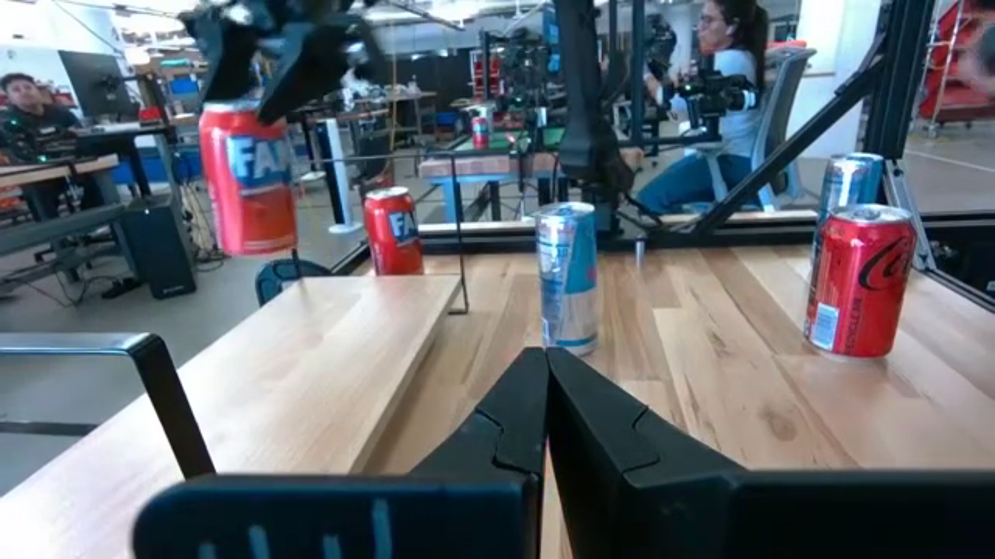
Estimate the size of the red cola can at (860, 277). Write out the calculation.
True size ≈ 12.4 cm
Opposite edges: (847, 356), (872, 206)
Apparent size = √((872 − 847)² + (356 − 206)²) = 152 px
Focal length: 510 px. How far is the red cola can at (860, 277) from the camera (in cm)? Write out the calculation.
Distance from the camera = focal length × true size ÷ apparent size = 510 × 12.4 ÷ 152 = 41.6 cm
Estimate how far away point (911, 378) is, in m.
0.396
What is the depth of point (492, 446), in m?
0.064
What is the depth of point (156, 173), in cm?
376.1
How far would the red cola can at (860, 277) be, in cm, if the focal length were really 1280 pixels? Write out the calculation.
Distance from the camera = focal length × true size ÷ apparent size = 1280 × 12.4 ÷ 152 = 104.4 cm
